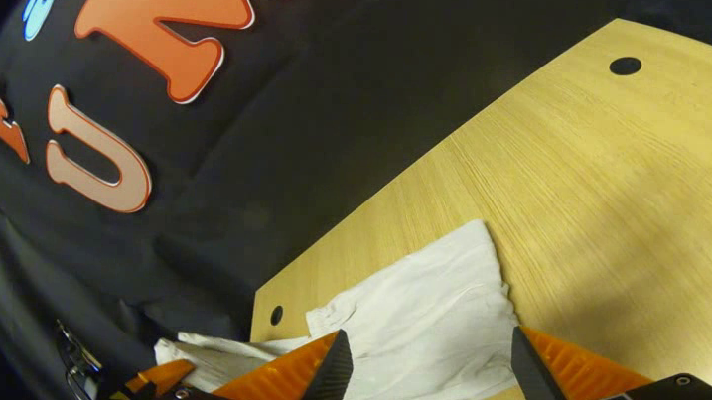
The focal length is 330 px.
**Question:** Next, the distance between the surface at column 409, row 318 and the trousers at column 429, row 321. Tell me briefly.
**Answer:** ~1.4 in

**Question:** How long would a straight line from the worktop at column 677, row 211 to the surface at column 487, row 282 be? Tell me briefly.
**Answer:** Close to 8.6 in.

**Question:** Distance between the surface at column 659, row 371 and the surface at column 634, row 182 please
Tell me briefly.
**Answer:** Somewhere around 8.8 in.

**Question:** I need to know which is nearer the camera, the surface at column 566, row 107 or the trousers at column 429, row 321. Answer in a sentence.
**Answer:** The trousers at column 429, row 321 are the nearer one.

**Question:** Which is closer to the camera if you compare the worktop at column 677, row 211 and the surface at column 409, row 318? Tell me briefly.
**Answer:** Closer: the worktop at column 677, row 211

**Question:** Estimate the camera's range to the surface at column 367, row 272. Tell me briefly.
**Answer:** 19.9 in from the camera.

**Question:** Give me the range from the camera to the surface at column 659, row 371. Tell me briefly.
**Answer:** 4.9 in, roughly.

